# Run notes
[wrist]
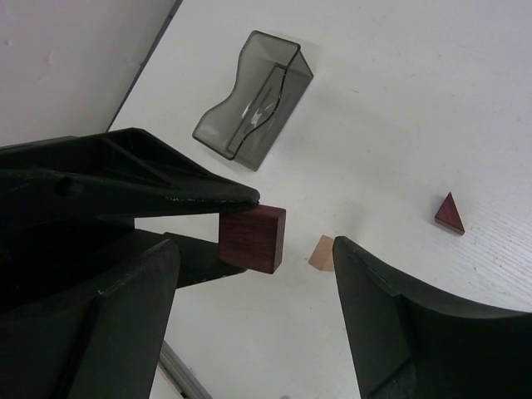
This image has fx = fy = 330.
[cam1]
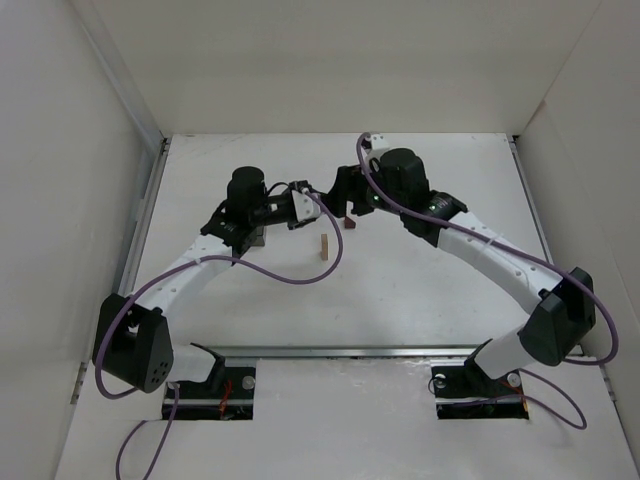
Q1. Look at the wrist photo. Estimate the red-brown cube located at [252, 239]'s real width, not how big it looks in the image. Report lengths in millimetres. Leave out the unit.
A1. 32

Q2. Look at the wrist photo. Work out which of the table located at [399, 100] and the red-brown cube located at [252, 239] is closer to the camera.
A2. red-brown cube

